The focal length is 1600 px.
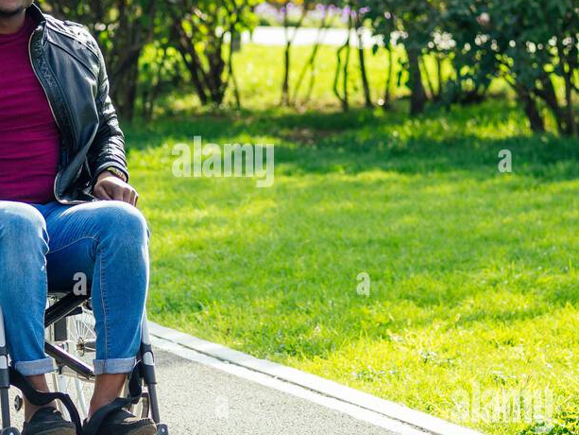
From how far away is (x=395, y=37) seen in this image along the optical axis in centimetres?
1332

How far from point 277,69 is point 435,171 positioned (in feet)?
27.2

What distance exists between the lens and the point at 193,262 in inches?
330

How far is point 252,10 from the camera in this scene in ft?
51.5

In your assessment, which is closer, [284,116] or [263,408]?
[263,408]

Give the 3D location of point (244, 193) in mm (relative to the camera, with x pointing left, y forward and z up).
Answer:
(302, 10683, 161)

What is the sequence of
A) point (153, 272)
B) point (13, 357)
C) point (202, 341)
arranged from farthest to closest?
1. point (153, 272)
2. point (202, 341)
3. point (13, 357)

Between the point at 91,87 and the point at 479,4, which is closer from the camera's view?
the point at 91,87

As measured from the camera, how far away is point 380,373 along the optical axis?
6.29m

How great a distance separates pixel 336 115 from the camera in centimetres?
1556

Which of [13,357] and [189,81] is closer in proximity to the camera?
[13,357]

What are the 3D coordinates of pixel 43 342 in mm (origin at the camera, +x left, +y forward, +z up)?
(718, 4664, -366)

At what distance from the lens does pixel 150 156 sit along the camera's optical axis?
40.9 feet

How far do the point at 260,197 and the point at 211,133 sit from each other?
11.8ft

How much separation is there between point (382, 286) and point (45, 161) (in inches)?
118

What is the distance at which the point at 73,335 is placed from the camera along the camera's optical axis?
5.43 meters

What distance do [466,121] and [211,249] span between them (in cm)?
628

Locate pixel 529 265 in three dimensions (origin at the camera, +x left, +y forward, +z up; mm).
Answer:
(-1213, 8177, -241)

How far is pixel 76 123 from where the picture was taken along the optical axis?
5.02 m

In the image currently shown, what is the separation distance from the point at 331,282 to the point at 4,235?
339 cm

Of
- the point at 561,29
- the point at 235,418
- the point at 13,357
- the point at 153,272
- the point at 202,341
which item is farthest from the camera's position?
the point at 561,29

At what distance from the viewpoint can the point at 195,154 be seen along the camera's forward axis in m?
12.6

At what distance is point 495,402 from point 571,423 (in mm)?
356
